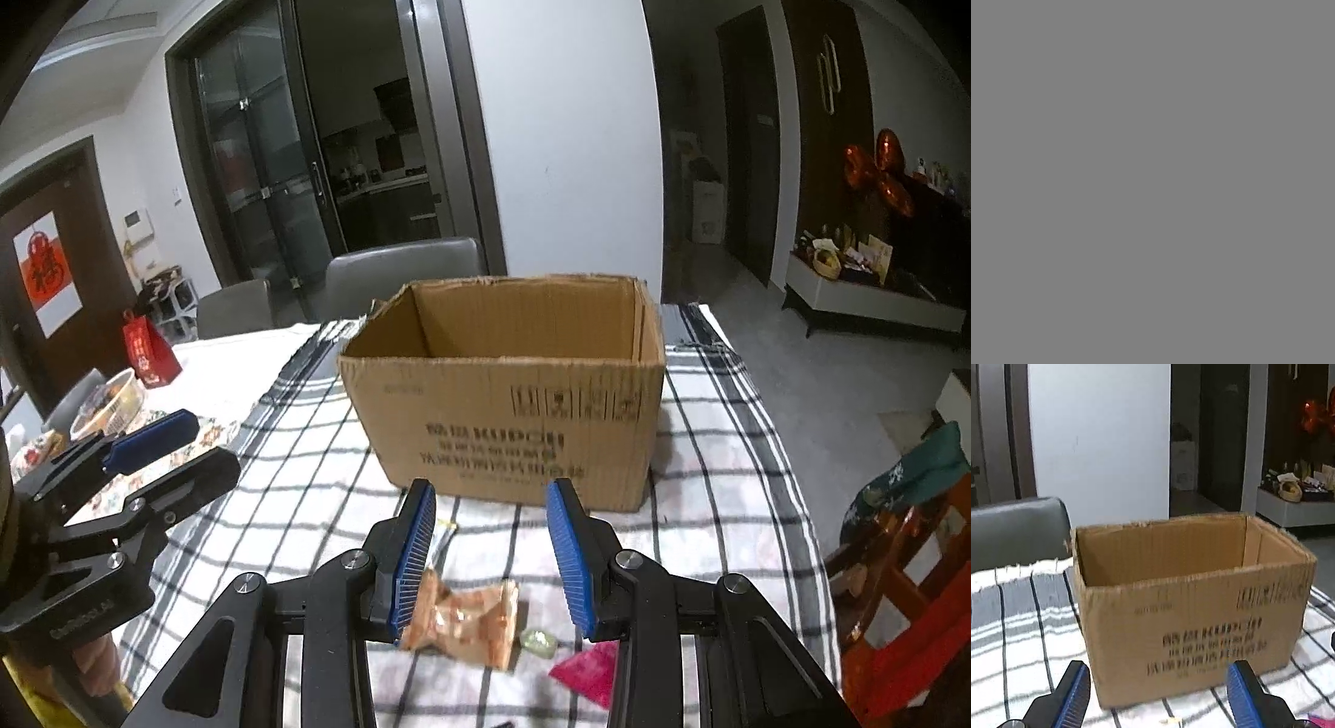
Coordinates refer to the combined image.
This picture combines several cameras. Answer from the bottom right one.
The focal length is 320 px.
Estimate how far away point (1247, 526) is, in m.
0.41
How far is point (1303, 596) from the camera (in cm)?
30.9
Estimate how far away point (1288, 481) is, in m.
2.15
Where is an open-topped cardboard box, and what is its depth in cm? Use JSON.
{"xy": [1194, 607], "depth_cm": 27.5}
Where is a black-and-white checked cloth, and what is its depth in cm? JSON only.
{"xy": [996, 639], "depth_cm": 41.9}
